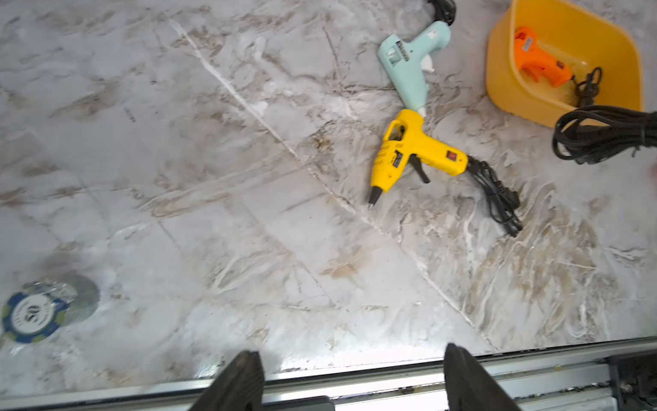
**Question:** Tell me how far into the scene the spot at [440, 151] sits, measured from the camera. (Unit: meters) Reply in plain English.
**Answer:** The spot at [440, 151] appears at a camera distance of 0.355 m.

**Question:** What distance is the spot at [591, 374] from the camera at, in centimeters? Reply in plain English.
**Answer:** From the lens, the spot at [591, 374] is about 38.0 cm away.

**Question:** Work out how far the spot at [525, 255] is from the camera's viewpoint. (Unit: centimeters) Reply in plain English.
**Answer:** From the viewpoint of this photo, the spot at [525, 255] is 38.5 cm away.

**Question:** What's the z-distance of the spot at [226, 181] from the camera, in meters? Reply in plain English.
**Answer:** The spot at [226, 181] sits 0.329 m from the camera.

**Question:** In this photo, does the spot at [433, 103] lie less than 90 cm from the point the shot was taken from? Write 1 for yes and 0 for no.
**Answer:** 1

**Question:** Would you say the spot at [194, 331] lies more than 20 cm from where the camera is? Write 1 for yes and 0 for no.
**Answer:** 1

